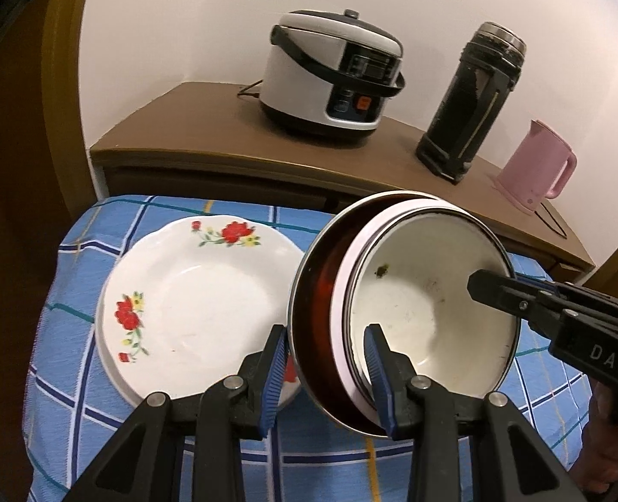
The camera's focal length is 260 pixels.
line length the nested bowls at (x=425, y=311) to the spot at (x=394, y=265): 42 millimeters
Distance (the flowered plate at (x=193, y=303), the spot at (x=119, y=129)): 329 millimeters
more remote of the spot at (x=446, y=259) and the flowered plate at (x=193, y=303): the flowered plate at (x=193, y=303)
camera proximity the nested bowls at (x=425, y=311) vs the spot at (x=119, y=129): the nested bowls at (x=425, y=311)
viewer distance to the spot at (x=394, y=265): 150 millimeters
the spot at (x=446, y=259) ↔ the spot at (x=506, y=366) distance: 75 millimeters
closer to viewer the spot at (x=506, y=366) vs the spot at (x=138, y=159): the spot at (x=506, y=366)
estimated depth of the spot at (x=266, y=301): 230 millimeters
